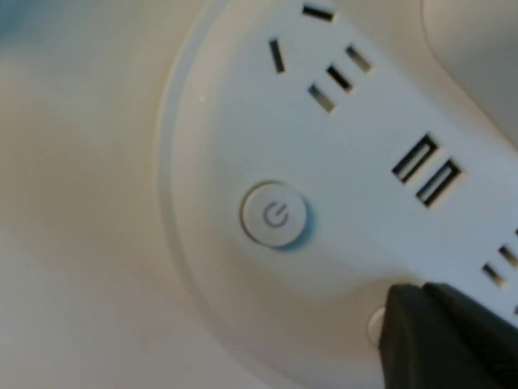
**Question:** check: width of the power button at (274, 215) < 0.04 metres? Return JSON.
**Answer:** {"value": true}

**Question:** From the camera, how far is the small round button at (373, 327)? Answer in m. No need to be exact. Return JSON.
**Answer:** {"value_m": 0.12}

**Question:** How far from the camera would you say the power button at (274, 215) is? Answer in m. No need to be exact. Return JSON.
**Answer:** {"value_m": 0.11}

